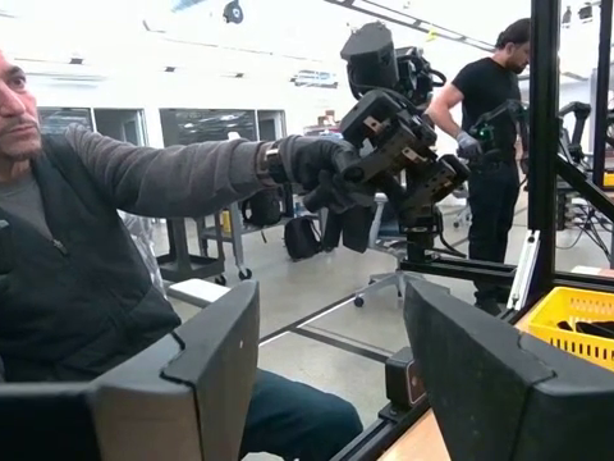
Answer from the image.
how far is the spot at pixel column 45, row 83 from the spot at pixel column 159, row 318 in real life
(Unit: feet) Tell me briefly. Just about 15.3 ft.
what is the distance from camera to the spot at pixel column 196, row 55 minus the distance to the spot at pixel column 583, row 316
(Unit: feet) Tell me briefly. That's about 14.1 ft.
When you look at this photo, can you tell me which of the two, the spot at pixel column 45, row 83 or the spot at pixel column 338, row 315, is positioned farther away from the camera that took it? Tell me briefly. The spot at pixel column 45, row 83 is the more distant one.
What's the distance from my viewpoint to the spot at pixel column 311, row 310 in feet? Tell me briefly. That's 9.9 ft.
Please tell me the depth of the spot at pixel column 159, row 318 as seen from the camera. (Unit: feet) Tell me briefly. 2.4 ft.
